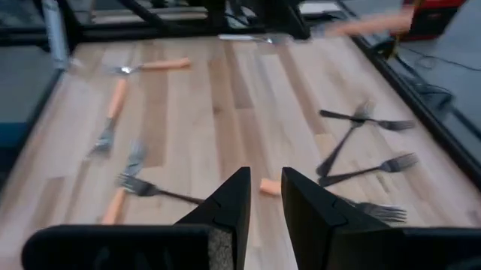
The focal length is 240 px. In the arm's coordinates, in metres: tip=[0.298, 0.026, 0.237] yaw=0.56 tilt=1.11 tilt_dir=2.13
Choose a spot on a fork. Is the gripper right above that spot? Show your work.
Fork: pixel (394, 165)
Where the gripper would land: below the picture
Offset right in the picture ≈ 0.243 m
Offset up in the picture ≈ 0.178 m
Picture right, in the arm's axes = (cos(yaw), sin(yaw)) = (cos(0.56), sin(0.56)) = (0.847, 0.531)
Picture up, in the arm's axes = (-sin(yaw), cos(yaw)) = (-0.531, 0.847)
Move = offset right × picture right + offset up × picture up = 0.243 × (0.847, 0.531) + 0.178 × (-0.531, 0.847) = (0.111, 0.280) m
Goal = tip + move = (0.298, 0.026) + (0.111, 0.280) = (0.409, 0.306) m
Length of the move = √(0.111² + 0.280²) = 0.301 m
Lined up (within 0.02 m)? 0.301 ≥ 0.02, so no
